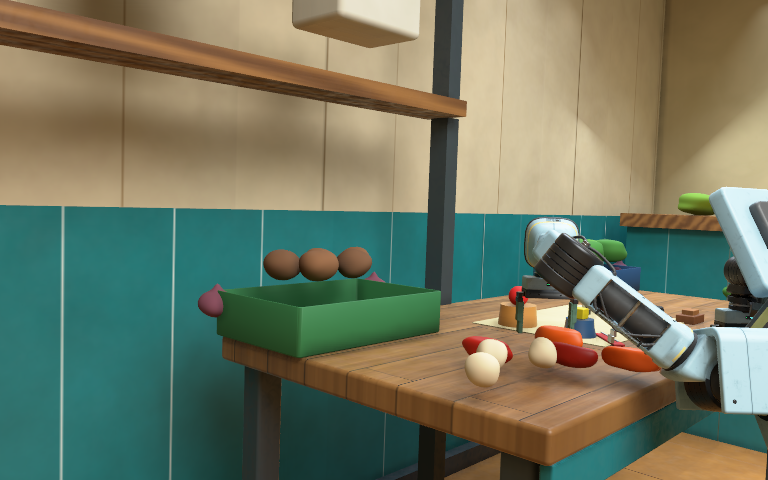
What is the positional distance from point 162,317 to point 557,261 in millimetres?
1151

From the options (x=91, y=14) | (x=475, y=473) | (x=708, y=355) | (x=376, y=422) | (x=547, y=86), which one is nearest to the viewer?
(x=708, y=355)

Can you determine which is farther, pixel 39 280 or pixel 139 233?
pixel 139 233

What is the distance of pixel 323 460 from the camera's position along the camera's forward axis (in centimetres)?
234.9

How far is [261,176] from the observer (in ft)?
6.823

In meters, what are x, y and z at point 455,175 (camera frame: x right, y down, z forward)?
(0.239, -0.215, 2.237)

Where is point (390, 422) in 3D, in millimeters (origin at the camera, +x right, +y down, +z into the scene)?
(25, 707, 2594)

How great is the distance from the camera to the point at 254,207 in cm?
206.8

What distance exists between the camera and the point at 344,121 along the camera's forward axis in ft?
7.603

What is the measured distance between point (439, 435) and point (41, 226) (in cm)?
138.9

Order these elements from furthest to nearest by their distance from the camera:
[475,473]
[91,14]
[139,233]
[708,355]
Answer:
[475,473] → [139,233] → [91,14] → [708,355]

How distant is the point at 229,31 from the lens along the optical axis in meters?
1.964

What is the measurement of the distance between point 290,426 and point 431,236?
31.04 inches

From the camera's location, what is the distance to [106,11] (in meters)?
1.701

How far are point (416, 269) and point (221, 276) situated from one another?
89.3 centimetres

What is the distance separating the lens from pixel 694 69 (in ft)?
13.565

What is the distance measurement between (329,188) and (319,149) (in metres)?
0.138

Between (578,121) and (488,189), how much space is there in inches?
34.80

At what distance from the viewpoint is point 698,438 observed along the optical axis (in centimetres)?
337.8

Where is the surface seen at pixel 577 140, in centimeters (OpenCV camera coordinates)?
(102.0, -52.4, 353.0)

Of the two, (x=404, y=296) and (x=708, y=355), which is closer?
(x=708, y=355)

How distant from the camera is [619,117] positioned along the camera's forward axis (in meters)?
3.875

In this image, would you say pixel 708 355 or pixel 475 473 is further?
pixel 475 473
